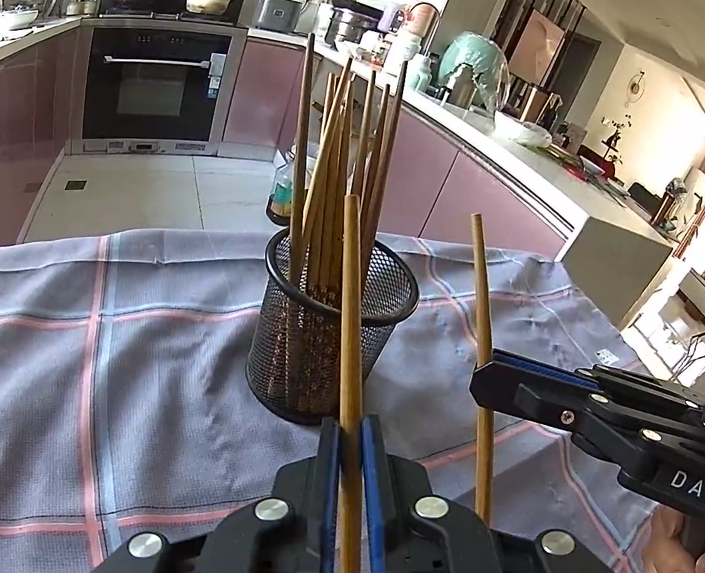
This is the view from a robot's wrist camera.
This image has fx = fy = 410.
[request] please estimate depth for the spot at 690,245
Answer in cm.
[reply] Somewhere near 412.8cm.
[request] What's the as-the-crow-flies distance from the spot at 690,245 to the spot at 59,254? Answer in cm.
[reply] It comes to 619.2cm.
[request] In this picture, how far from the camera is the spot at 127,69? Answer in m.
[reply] I'd estimate 1.717m.
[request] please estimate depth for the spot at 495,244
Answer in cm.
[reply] 93.3cm, roughly.
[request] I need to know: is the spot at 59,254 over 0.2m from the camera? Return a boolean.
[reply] true
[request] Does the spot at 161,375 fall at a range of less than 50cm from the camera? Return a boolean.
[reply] true
